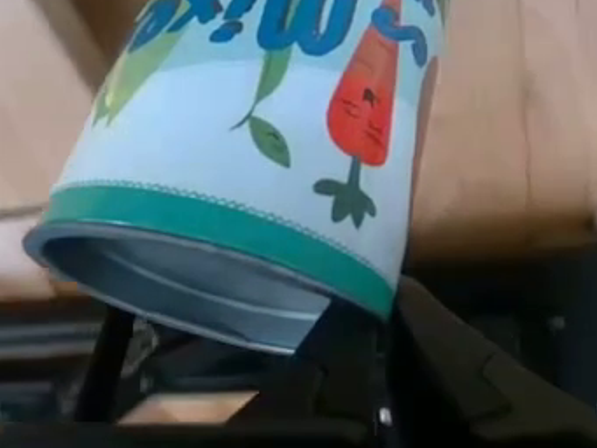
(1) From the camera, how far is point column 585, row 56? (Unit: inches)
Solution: 6.4 in.
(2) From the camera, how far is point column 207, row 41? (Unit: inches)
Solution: 3.5 in.
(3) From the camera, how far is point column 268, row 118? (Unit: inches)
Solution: 3.3 in.
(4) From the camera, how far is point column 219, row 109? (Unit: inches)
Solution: 3.3 in.
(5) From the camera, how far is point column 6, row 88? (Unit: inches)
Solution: 5.8 in.
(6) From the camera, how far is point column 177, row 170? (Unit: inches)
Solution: 3.2 in.
